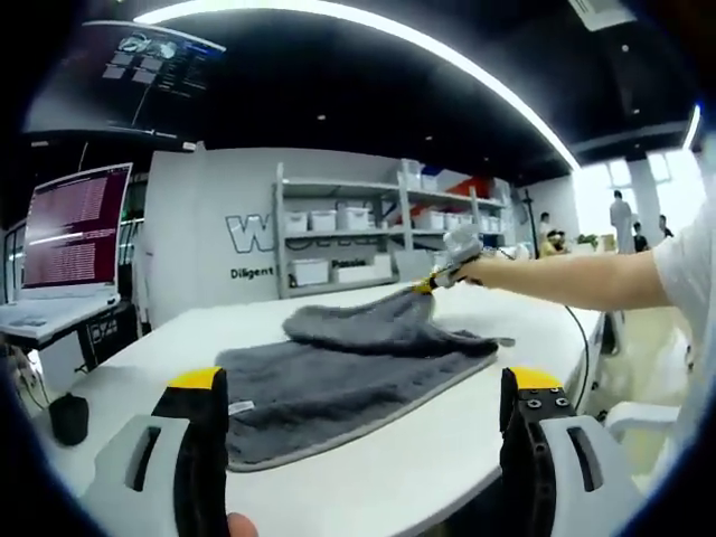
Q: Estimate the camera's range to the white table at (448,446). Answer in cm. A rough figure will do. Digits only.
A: 14
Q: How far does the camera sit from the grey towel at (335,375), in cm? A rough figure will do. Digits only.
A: 28
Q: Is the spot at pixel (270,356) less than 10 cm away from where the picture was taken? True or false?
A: false
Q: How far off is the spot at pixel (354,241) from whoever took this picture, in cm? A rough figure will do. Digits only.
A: 326
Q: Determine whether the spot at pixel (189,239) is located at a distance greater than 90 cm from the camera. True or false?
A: true
